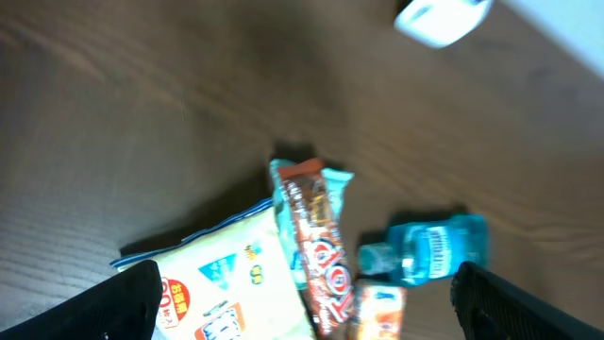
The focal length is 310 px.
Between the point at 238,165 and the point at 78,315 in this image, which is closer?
the point at 78,315

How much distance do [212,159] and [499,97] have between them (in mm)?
421

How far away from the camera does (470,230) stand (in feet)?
1.22

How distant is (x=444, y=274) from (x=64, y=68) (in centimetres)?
42.6

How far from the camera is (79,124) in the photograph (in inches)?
9.83

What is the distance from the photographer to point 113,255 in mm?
256

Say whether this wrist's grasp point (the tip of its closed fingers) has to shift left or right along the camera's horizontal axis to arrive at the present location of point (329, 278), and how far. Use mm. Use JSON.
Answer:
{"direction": "right", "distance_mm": 25}

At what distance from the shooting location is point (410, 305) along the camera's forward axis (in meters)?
0.38

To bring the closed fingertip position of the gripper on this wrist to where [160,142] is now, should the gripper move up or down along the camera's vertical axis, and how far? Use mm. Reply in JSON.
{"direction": "up", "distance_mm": 59}

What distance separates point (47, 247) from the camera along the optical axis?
238 millimetres

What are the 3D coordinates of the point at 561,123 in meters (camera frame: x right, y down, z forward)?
(0.431, -0.079, 0.509)

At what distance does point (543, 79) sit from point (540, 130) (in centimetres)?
8.5

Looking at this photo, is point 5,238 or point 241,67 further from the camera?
point 241,67

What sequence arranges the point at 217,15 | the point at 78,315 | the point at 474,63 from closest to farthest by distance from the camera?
the point at 78,315, the point at 217,15, the point at 474,63

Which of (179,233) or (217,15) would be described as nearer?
(179,233)

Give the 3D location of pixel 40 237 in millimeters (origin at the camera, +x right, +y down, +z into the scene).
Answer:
(-207, 52, 237)

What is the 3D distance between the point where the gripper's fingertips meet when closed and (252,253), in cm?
16.8

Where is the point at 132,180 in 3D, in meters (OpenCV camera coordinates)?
(-0.148, 0.009, 0.263)

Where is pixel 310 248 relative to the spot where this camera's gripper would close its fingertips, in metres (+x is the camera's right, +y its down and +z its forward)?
(0.007, 0.038, 0.186)

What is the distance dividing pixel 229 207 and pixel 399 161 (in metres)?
0.21

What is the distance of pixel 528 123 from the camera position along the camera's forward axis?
0.48 meters

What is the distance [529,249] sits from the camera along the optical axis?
46.6cm

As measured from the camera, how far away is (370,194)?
357mm

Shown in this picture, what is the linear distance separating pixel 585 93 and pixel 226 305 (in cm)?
68.1

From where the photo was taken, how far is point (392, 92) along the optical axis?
0.37 m

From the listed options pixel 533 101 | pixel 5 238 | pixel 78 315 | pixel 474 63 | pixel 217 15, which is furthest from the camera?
pixel 533 101

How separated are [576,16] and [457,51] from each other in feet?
0.72
